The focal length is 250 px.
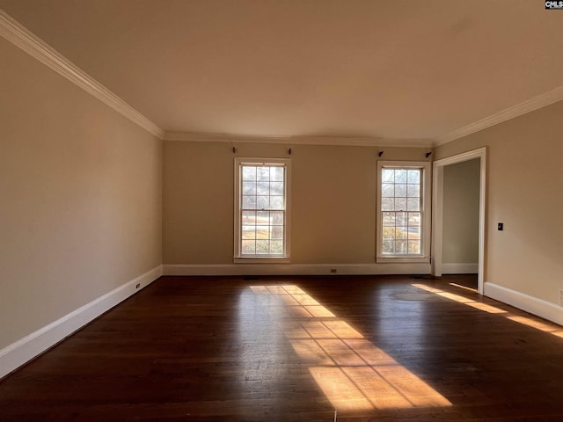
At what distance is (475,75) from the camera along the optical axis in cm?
247

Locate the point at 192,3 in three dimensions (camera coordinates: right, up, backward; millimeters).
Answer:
(-590, 1369, -1646)

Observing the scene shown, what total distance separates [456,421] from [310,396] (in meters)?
0.87

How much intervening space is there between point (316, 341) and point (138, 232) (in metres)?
3.05

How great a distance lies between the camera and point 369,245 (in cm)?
490

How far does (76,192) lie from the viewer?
2574mm

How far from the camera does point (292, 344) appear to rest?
2344 millimetres

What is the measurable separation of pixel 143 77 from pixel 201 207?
2461 mm

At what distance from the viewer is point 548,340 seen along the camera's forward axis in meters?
2.46

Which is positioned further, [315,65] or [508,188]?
[508,188]

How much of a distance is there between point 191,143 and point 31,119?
2.69 metres

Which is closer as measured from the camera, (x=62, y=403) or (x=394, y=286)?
(x=62, y=403)

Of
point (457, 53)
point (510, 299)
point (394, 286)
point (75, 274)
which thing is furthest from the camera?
point (394, 286)

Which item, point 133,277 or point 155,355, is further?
point 133,277

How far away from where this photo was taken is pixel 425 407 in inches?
63.1

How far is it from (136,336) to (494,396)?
3.01 m

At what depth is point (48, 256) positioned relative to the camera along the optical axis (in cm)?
224

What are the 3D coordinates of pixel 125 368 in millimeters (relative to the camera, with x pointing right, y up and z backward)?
(-1234, -1248, -1970)

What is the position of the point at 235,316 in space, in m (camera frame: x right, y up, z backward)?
(-0.55, -1.25, -2.96)

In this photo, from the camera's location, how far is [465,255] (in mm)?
5051

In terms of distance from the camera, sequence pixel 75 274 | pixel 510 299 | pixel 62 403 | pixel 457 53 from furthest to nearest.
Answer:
1. pixel 510 299
2. pixel 75 274
3. pixel 457 53
4. pixel 62 403

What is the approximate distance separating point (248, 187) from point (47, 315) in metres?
3.29

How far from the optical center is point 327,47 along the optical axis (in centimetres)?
206
